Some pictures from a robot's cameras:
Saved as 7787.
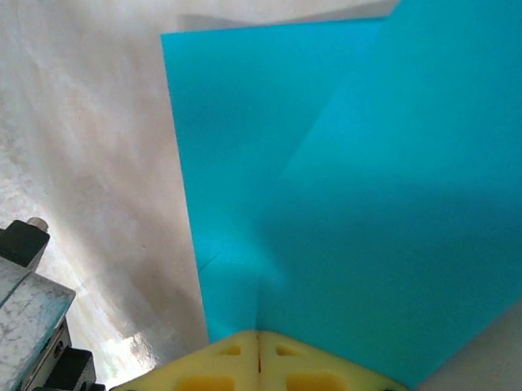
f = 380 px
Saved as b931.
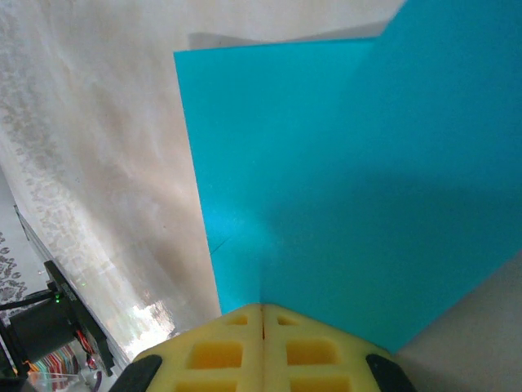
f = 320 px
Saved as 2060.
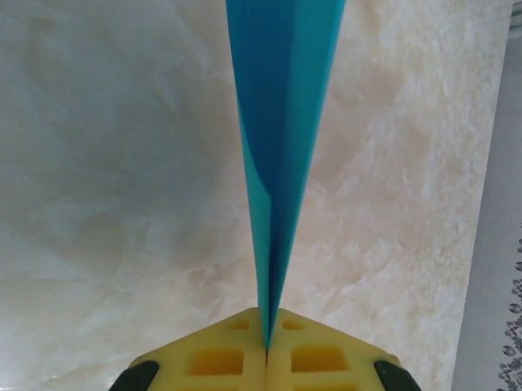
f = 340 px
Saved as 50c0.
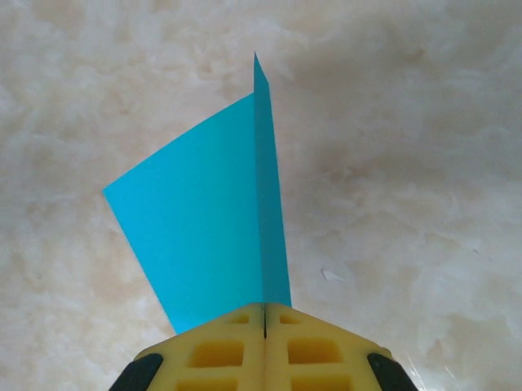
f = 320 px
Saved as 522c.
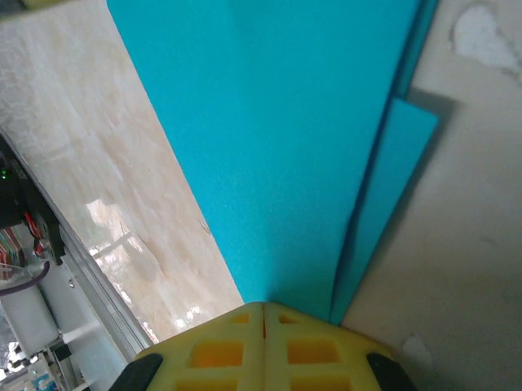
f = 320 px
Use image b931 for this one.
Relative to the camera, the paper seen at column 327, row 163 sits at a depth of 6.2 centimeters.
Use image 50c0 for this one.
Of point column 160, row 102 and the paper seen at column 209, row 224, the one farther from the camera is point column 160, row 102.
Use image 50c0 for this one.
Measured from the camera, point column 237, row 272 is 11.7 centimeters away.
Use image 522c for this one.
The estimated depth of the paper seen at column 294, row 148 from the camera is 6.6 centimeters.
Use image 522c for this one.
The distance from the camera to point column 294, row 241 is 7.5 centimeters.
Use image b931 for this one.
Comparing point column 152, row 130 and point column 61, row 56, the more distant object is point column 61, row 56.
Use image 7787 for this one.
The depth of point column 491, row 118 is 4.6 centimeters.
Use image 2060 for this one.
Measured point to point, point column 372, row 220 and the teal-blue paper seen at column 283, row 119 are 22.4 centimeters apart.
